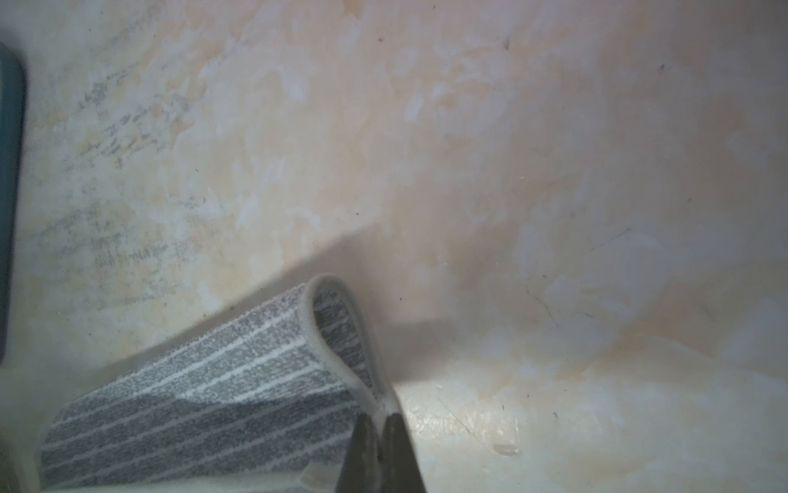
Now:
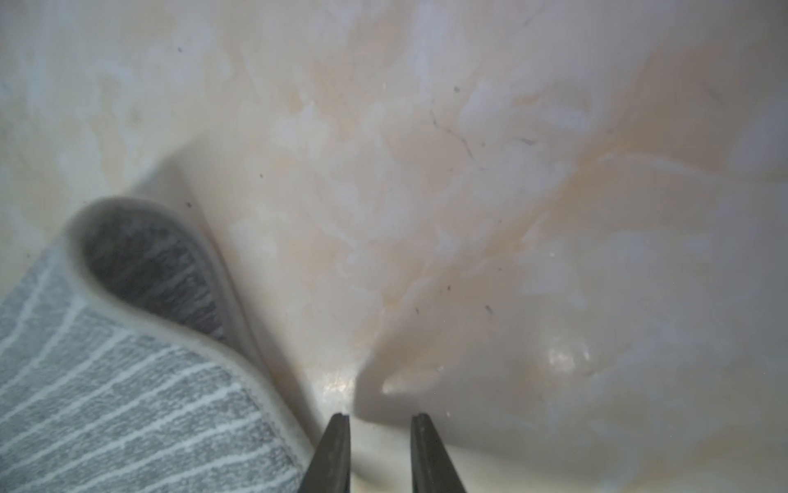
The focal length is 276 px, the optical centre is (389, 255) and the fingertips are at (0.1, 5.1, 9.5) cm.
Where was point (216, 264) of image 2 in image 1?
[371, 343]
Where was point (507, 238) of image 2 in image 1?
[571, 371]
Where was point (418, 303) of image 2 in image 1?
[504, 402]
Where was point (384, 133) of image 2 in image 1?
[492, 291]
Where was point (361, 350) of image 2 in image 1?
[457, 427]
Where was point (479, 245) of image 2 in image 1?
[552, 371]
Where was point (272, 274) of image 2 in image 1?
[398, 363]
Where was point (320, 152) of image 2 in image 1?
[446, 294]
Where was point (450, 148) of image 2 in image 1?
[536, 309]
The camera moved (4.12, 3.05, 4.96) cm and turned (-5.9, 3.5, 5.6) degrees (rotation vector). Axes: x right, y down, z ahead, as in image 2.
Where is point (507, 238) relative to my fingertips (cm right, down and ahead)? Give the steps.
In image 1: (571, 371)
Lens distortion: small, but non-square pixels can throw off triangulation
Depth by eye: about 7.6 cm
Right of the camera = (x - centre x) * depth / focal length = (507 - 389) * 7.6 / 276 = 3.2 cm
Down from the camera = (y - centre y) * depth / focal length = (238 - 255) * 7.6 / 276 = -0.5 cm
From the fingertips = (right, down, depth) - fingertips = (3.2, -0.5, 7.6) - (0.1, 5.1, 9.5) = (3.1, -5.6, -1.9) cm
If I closed now, would that point be between the fingertips? no
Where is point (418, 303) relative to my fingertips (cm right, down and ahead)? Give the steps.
In image 1: (504, 402)
Lens distortion: small
With the camera's turn undone = (504, 402) rotated by (5.9, -3.5, -5.6) degrees = (491, 354)
Disparity in x = 491 - 418 = 73 px
Pixels from centre = 491 - 389 = 102 px
Depth = (focal length * move right - pixels from centre * move ahead) / disparity = (276 * 4.12 - 102 * 4.96) / 73 = (1137.12 - 505.92) / 73 = 631.2 / 73 = 8.6 cm
Right of the camera = (x - centre x) * depth / focal length = (418 - 389) * 8.6 / 276 = 0.9 cm
Down from the camera = (y - centre y) * depth / focal length = (303 - 255) * 8.6 / 276 = 1.5 cm
From the fingertips = (right, down, depth) - fingertips = (0.9, 1.5, 8.6) - (0.1, 5.1, 9.5) = (0.8, -3.6, -0.9) cm
If I closed now, would that point be between the fingertips? no
